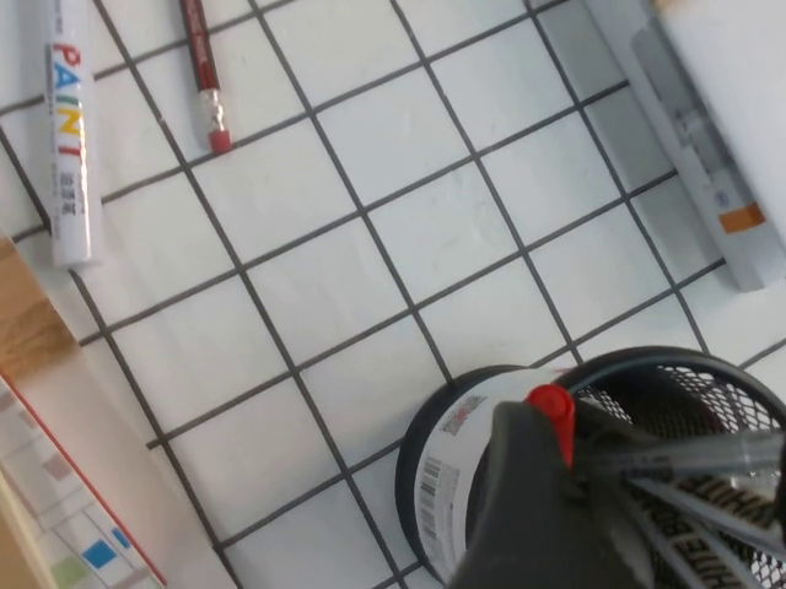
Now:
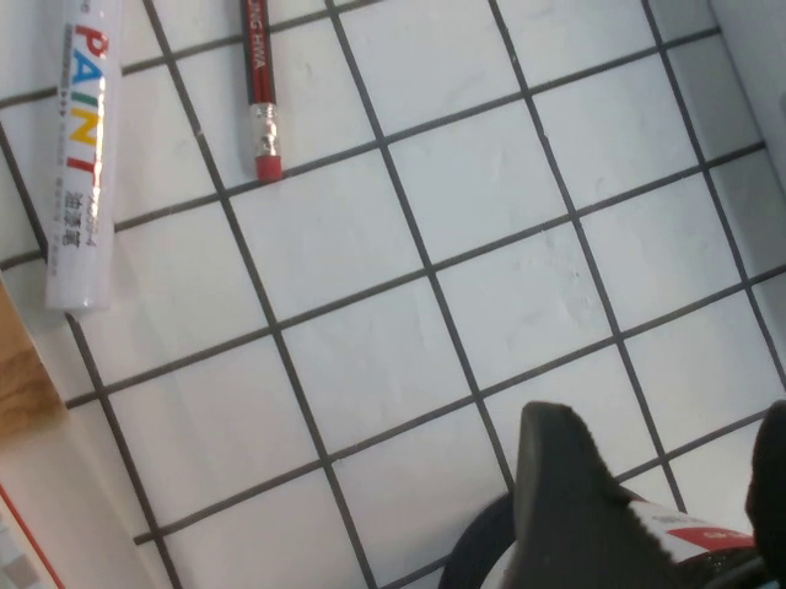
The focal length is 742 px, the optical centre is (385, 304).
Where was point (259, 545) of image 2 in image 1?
[247, 442]
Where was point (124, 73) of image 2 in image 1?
[96, 78]
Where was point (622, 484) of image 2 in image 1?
[539, 369]
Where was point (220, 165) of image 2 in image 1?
[180, 143]
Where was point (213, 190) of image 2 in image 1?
[177, 164]
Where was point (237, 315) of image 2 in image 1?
[208, 262]
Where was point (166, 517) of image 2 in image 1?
[169, 425]
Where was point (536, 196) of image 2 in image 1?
[442, 144]
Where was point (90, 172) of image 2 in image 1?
[77, 156]
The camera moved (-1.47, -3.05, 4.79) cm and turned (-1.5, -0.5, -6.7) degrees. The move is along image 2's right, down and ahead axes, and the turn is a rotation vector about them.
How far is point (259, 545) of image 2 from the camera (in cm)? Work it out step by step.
In image 1: (247, 442)
Lens distortion: small
With the camera's turn undone = (247, 442) rotated by (1.5, 0.5, 6.7) degrees = (240, 405)
Parallax in y = 405 − 545 = -140 px
Pixels from centre = 405 − 304 = 101 px
Depth = (focal length × move down − pixels from centre × move ahead) / parallax = (742 × (-3.05) − 101 × 4.79) / (-140) = (-2263.1 − 483.79) / (-140) = -2746.89 / (-140) = 19.6 cm
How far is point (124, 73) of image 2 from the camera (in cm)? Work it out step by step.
In image 1: (96, 78)
Lens distortion: small
With the camera's turn undone = (96, 78) rotated by (1.5, 0.5, 6.7) degrees = (130, 25)
Parallax in y = 25 − 73 = -48 px
Pixels from centre = 25 − 304 = -279 px
Depth = (focal length × move down − pixels from centre × move ahead) / parallax = (742 × (-3.05) − (-279) × 4.79) / (-48) = (-2263.1 − (-1336.41)) / (-48) = -926.69 / (-48) = 19.3 cm
